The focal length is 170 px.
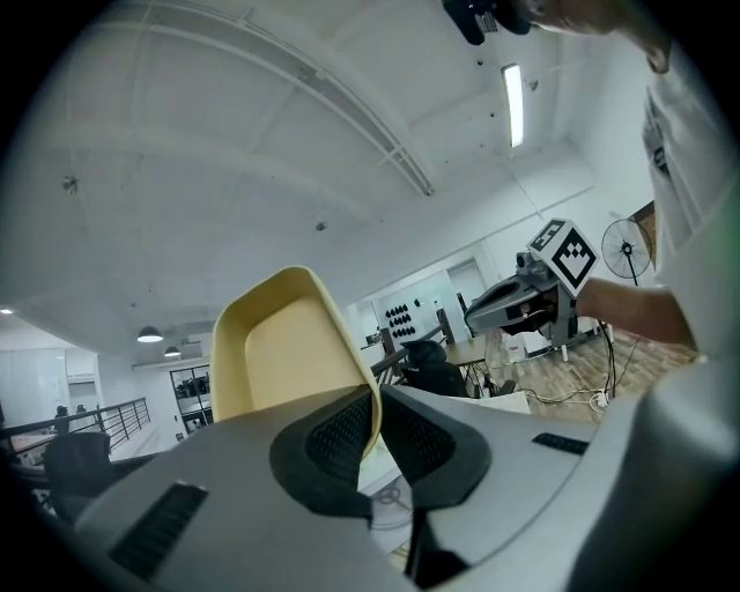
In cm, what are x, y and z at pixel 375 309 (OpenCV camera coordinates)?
(9.3, 40.4, 606.3)

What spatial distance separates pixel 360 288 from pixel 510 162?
4.083m

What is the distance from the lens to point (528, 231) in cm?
223.0

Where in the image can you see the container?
(285, 357)

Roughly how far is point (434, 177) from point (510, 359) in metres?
3.553

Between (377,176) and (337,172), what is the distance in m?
0.683

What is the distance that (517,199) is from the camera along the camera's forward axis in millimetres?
2235

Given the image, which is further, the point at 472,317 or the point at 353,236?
the point at 353,236

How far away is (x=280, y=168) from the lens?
1900 millimetres

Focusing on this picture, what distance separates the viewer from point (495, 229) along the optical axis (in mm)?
2522

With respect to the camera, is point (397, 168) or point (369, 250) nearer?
point (397, 168)

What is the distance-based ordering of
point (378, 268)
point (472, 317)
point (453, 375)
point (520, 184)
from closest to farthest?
point (472, 317), point (453, 375), point (520, 184), point (378, 268)

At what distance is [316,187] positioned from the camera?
2439 millimetres

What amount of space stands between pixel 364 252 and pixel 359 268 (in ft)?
1.352

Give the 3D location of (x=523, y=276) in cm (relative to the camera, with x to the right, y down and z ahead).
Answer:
(22.3, -3.1, 21.1)

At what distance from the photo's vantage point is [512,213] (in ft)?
7.601

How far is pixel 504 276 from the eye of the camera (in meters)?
2.579

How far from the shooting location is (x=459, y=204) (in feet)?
9.231
